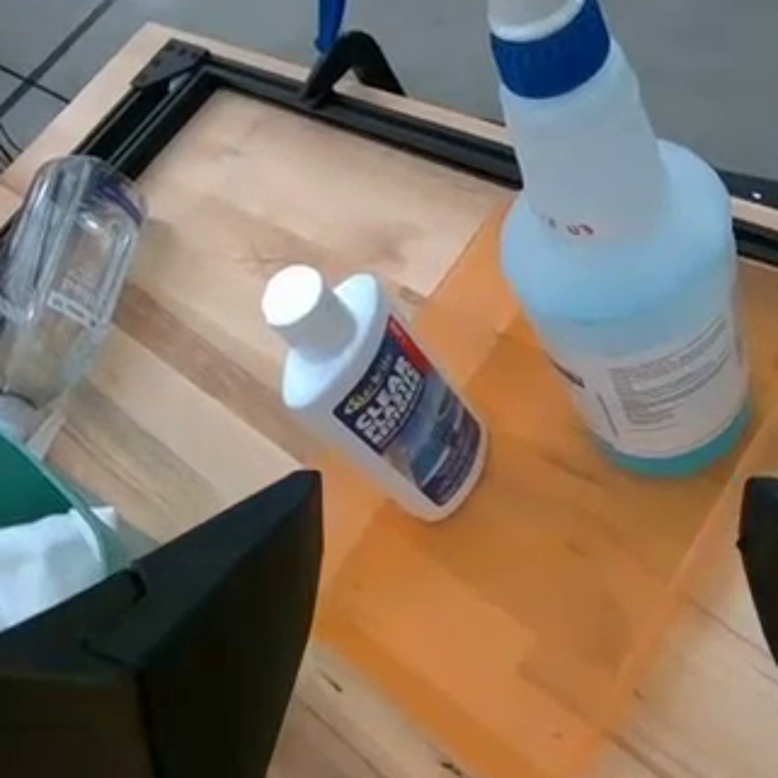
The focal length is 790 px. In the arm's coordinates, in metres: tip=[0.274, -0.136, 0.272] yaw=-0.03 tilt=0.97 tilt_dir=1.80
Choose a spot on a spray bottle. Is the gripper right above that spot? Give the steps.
Spray bottle: pixel (631, 296)
Spot straight below the gripper: (712, 746)
Error right in the image: about 0.005 m (as if seen from straight overhead; perspective puts the point's pixel left of the landing spot)
Error up in the image: about 0.125 m
Image right, in the arm's axes = (cos(yaw), sin(yaw)) = (cos(-0.03), sin(-0.03)) = (1.000, -0.030)
Image up, in the arm's axes = (-sin(yaw), cos(yaw)) = (0.030, 1.000)
Move = error right * image right + error up * image up = 0.005 * (1.000, -0.030) + 0.125 * (0.030, 1.000) = (0.009, 0.125) m
New position = tip + move = (0.274, -0.136) + (0.009, 0.125) = (0.283, -0.011) m
Distance to move = sqrt(0.009^2 + 0.125^2) = 0.125 m
Lined up (within 0.02 m)? 0.125 >= 0.02, so no
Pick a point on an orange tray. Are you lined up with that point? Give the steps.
Orange tray: pixel (655, 587)
Spot straight below the gripper: (712, 746)
Error right in the image: about -0.016 m
Error up in the image: about 0.070 m
Image right, in the arm's axes = (cos(yaw), sin(yaw)) = (cos(-0.03), sin(-0.03)) = (1.000, -0.030)
Image up, in the arm's axes = (-sin(yaw), cos(yaw)) = (0.030, 1.000)
Move = error right * image right + error up * image up = -0.016 * (1.000, -0.030) + 0.070 * (0.030, 1.000) = (-0.014, 0.070) m
New position = tip + move = (0.274, -0.136) + (-0.014, 0.070) = (0.260, -0.066) m
Distance to move = sqrt((-0.014)^2 + 0.070^2) = 0.071 m
Lined up (within 0.02 m)? 0.071 >= 0.02, so no
